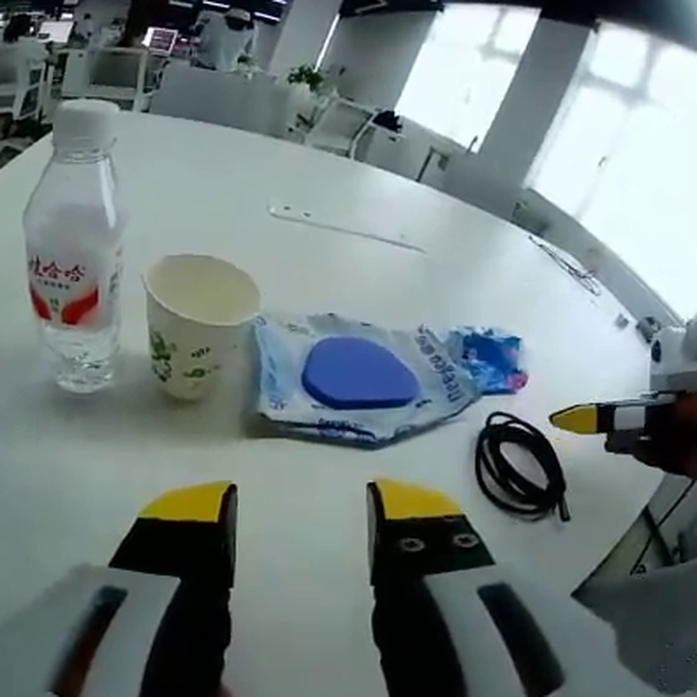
Q1. Reading the objects left to right like words in a sentence, does the paper cup come after or before the blue lid?
[A] before
[B] after
A1. [A] before

Q2. Would the blue lid have to move rightward in the image to sit directly above or below the paper cup?
[A] yes
[B] no
A2. [B] no

